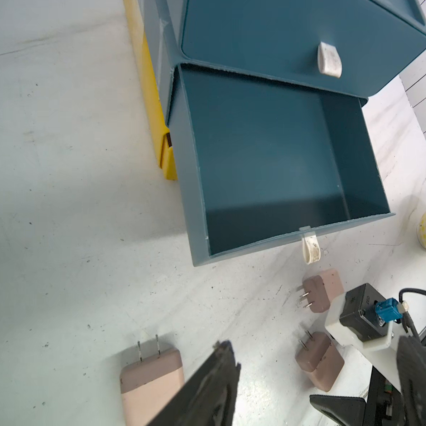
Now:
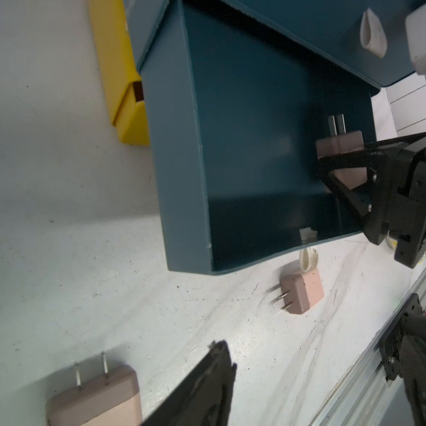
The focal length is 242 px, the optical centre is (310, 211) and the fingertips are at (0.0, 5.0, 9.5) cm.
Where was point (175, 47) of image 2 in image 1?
[181, 104]
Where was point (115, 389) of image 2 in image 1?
[164, 362]
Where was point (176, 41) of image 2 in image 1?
[181, 99]
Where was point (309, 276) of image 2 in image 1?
[327, 276]
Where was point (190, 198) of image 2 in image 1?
[192, 205]
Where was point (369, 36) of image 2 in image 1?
[324, 63]
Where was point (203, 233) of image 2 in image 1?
[202, 229]
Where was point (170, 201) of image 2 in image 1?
[185, 211]
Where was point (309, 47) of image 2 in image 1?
[285, 80]
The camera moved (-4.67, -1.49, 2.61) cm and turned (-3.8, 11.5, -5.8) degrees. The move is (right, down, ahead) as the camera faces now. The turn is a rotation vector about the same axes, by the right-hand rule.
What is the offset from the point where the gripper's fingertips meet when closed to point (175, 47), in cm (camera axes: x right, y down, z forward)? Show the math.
Same point in image 1: (181, 104)
Lens distortion: small
Without the rotation = (181, 104) rotated by (3.8, -11.5, 5.8) degrees = (119, 49)
Shift in x = 119 − 175 = -56 px
Pixels from centre = 119 − 310 = -191 px
Depth = (focal length × move right − pixels from centre × move ahead) ÷ shift = (242 × (-4.67) − (-191) × 2.61) ÷ (-56) = (-1130.14 − (-498.51)) ÷ (-56) = -631.63 ÷ (-56) = 11.3 cm
Right of the camera ≈ -6.4 cm
Down from the camera ≈ -7.2 cm
Offset = (right, down, depth) − fingertips = (-6.4, -7.2, 11.3) − (0.0, 5.0, 9.5) = (-6.4, -12.2, 1.8) cm
Would closing now pinch that exact spot? no
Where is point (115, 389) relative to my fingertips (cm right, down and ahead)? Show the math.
Same point in image 1: (164, 362)
Lens distortion: small
Without the rotation = (164, 362) rotated by (3.8, -11.5, 5.8) degrees = (79, 343)
Shift in y = 343 − 389 = -46 px
Pixels from centre = 343 − 211 = 132 px
Depth = (focal length × move down − pixels from centre × move ahead) ÷ shift = (242 × (-1.49) − 132 × 2.61) ÷ (-46) = (-360.58 − 344.52) ÷ (-46) = -705.1 ÷ (-46) = 15.3 cm
Right of the camera ≈ -12.5 cm
Down from the camera ≈ 10.6 cm
Offset = (right, down, depth) − fingertips = (-12.5, 10.6, 15.3) − (0.0, 5.0, 9.5) = (-12.5, 5.6, 5.8) cm
Would closing now pinch that exact spot? no
